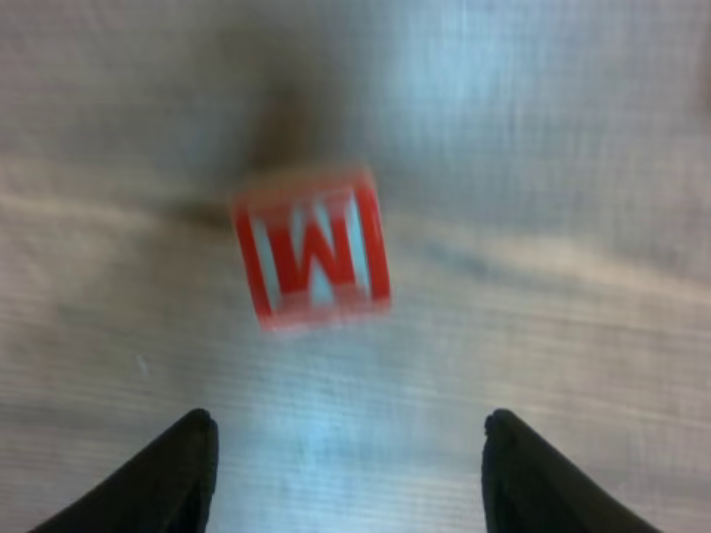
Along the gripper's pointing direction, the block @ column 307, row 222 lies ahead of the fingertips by 1 inch.
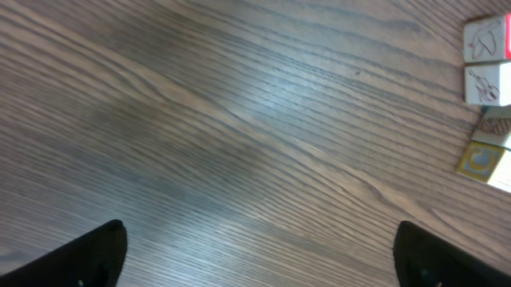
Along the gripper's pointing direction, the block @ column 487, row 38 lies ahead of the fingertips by 5 inches.
